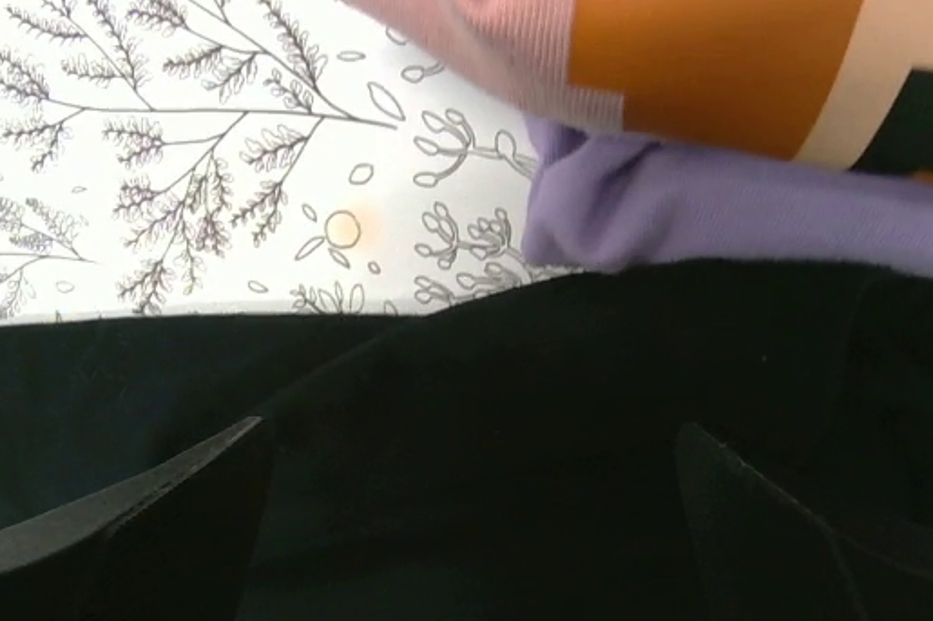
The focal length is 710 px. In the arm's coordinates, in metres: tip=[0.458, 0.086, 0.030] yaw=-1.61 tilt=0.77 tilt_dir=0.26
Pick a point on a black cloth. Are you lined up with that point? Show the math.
Black cloth: at (471, 596)
Where the gripper would land, going straight down: (477, 429)
Error right in the picture ≈ -0.001 m
Error up in the picture ≈ -0.039 m
Picture right, in the arm's axes = (cos(yaw), sin(yaw)) = (cos(-1.61), sin(-1.61)) = (-0.039, -0.999)
Picture up, in the arm's axes = (-sin(yaw), cos(yaw)) = (0.999, -0.039)
Move = error right × picture right + error up × picture up = -0.001 × (-0.039, -0.999) + (-0.039) × (0.999, -0.039) = (-0.039, 0.003) m
New position = tip + move = (0.458, 0.086) + (-0.039, 0.003) = (0.419, 0.089) m
Distance to move = √((-0.039)² + 0.003²) = 0.039 m
Lined up (within 0.02 m)? 0.039 ≥ 0.02, so no
